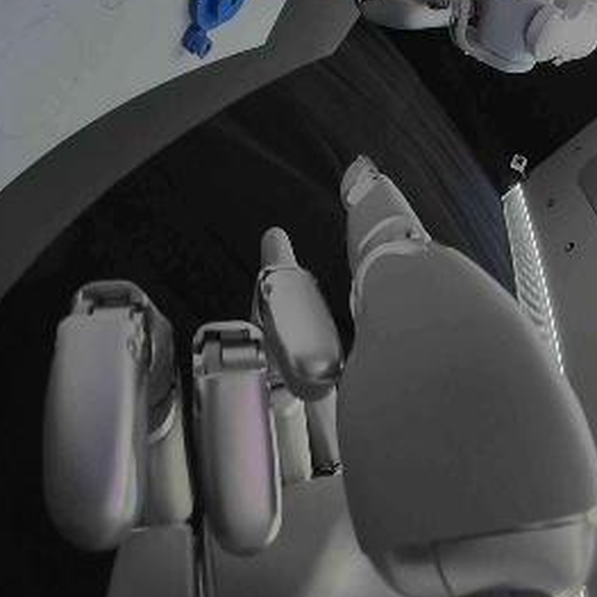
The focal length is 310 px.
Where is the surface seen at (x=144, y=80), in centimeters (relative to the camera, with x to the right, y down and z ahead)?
(-13.4, -14.1, 21.8)

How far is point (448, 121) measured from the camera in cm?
224.6

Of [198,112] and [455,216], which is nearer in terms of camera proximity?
[198,112]

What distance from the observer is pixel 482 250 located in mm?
1766

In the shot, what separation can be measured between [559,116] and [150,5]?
10.606 ft

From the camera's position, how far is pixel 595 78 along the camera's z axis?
1541 millimetres

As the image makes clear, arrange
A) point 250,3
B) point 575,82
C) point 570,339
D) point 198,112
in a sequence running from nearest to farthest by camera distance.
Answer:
point 250,3
point 198,112
point 570,339
point 575,82

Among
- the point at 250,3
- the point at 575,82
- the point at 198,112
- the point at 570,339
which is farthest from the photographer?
the point at 575,82

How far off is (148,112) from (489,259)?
2108 millimetres

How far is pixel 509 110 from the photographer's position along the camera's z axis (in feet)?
6.928

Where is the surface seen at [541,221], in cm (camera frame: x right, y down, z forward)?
(201.1, -53.1, 199.0)

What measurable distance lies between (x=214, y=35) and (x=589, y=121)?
10.853ft

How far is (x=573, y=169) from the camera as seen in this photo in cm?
182.4

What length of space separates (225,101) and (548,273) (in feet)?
7.637

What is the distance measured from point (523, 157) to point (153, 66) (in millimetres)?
3238

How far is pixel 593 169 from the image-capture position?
159.9 cm

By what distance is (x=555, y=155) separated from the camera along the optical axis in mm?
2108

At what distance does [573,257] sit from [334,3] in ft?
7.105

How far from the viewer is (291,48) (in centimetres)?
46.6

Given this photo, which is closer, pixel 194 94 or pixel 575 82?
pixel 194 94

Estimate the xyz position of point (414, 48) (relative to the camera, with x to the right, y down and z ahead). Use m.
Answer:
(0.913, -1.717, 2.133)

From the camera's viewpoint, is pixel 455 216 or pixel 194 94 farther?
pixel 455 216

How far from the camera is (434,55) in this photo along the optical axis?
2.109 metres
